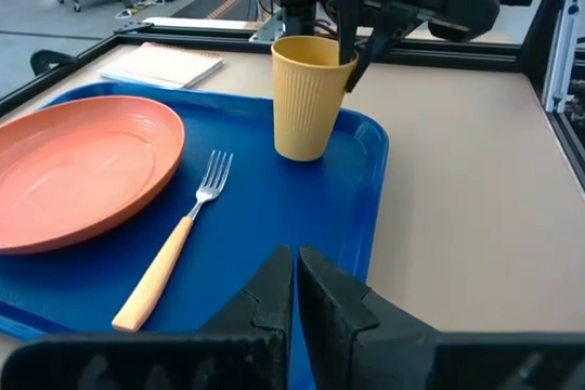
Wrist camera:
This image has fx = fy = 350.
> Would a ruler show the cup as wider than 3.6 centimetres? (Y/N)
Y
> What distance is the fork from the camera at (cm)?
Approx. 25.6 centimetres
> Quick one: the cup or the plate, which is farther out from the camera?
The plate
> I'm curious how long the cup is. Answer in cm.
Approx. 12.3 centimetres
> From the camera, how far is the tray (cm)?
Approx. 34.7 centimetres
